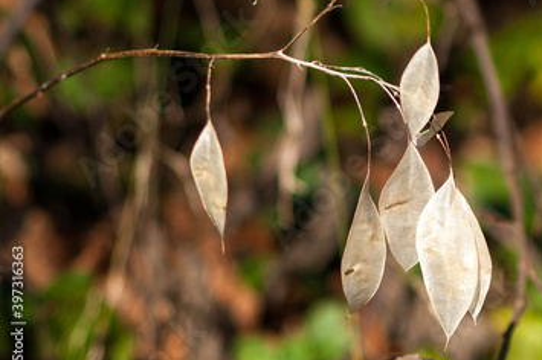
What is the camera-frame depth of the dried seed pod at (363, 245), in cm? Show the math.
Opposite edges: (368, 178), (352, 313)
Actual size parallel to the image plane ~ 5.0 cm
Apparent size = sqrt((368 - 352)**2 + (313 - 178)**2) = 136 px
Focal length ~ 2070 px
Depth = focal length * actual size / apparent size = 2070 * 5.0 / 136 = 76.1 cm
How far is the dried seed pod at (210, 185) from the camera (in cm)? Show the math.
Opposite edges: (201, 130), (223, 250)
Actual size parallel to the image plane ~ 4.5 cm
Apparent size = sqrt((223 - 201)**2 + (250 - 130)**2) = 122 px
Depth = focal length * actual size / apparent size = 2070 * 4.5 / 122 = 76.4 cm
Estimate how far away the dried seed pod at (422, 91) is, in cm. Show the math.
Opposite edges: (416, 51), (415, 141)
Actual size parallel to the image plane ~ 3.2 cm
Apparent size = sqrt((416 - 415)**2 + (141 - 51)**2) = 90 px
Depth = focal length * actual size / apparent size = 2070 * 3.2 / 90 = 73.6 cm
